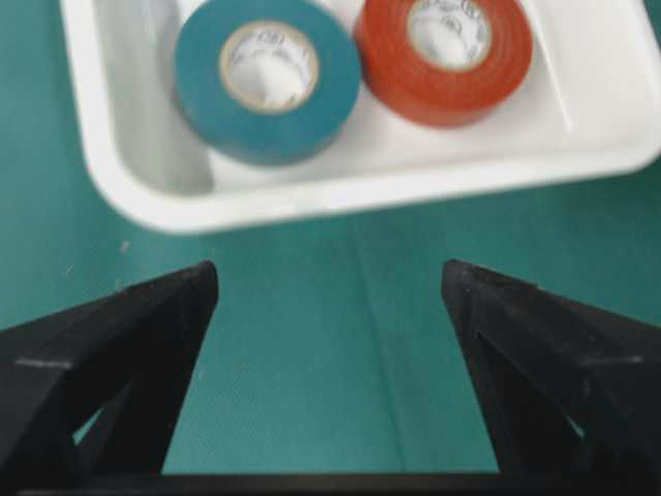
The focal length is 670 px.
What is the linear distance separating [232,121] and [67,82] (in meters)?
0.070

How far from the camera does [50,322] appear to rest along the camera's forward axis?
0.351 feet

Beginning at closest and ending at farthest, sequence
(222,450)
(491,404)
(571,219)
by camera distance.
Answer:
(491,404), (222,450), (571,219)

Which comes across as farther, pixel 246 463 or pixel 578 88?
pixel 578 88

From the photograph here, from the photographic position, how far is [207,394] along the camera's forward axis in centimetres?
24.4

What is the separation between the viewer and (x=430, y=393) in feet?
0.856

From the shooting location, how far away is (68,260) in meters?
0.247

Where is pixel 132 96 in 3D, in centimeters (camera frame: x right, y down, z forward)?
(-7.1, -6.0, 24.8)

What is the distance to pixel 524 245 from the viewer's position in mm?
286

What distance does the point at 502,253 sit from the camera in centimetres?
28.3

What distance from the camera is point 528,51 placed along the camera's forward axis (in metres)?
0.285

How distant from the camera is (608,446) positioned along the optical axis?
0.266ft

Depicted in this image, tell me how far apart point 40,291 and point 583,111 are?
239 millimetres

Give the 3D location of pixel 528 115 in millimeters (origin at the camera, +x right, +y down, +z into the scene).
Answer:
(90, -64, 300)

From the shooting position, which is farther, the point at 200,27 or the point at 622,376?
the point at 200,27

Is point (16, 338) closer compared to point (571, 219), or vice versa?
point (16, 338)

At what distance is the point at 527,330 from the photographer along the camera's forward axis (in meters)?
0.105

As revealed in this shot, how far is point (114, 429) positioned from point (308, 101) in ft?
0.548

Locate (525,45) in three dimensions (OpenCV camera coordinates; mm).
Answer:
(84, -90, 285)

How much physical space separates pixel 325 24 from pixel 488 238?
110mm

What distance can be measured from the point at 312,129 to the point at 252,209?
4.9 cm

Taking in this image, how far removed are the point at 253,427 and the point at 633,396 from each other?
18.2 cm

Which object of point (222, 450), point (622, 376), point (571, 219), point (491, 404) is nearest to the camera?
point (622, 376)
